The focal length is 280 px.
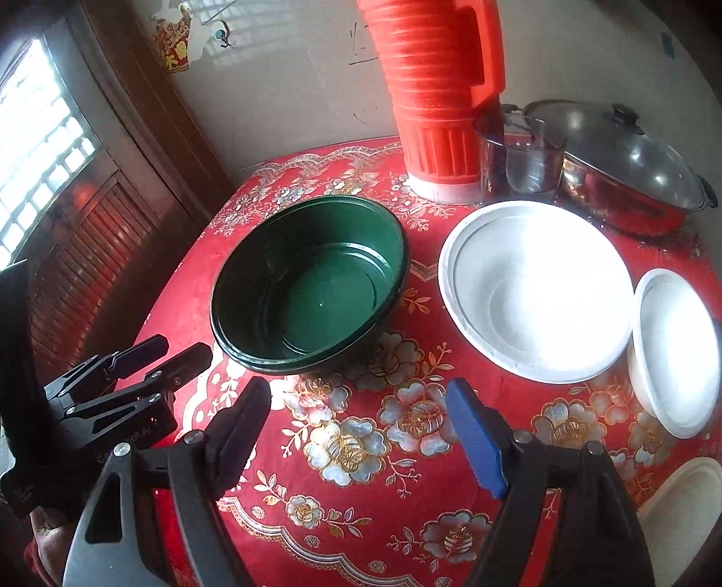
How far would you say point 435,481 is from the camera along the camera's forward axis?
0.156 metres

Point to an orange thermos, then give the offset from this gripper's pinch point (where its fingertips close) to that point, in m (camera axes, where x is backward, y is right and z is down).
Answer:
(438, 95), offset (-0.064, 0.073, -0.229)

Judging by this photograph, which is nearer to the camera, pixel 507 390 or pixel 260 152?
pixel 507 390

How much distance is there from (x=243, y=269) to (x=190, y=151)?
0.546 meters

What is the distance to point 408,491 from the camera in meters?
0.157

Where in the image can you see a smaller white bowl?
(677, 348)

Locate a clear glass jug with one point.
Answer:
(519, 154)

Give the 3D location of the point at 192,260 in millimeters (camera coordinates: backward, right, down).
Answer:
(-412, -282, -78)

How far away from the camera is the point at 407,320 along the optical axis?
0.233 metres

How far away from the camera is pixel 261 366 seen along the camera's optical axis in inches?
6.85

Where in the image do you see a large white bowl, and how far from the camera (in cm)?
(537,289), 20.5 cm

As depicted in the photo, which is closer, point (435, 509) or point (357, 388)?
point (435, 509)

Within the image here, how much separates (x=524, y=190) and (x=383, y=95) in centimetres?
33.5

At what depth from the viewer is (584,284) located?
0.171m

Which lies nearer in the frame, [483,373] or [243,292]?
[483,373]

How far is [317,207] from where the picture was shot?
263mm

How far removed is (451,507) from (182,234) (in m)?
0.774

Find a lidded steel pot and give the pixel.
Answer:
(627, 167)

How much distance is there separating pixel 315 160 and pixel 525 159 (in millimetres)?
402

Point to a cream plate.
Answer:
(682, 510)

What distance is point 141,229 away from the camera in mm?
499

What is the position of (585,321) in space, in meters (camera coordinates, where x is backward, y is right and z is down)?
(-0.166, 0.180, 0.012)

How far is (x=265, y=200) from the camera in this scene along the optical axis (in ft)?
1.436
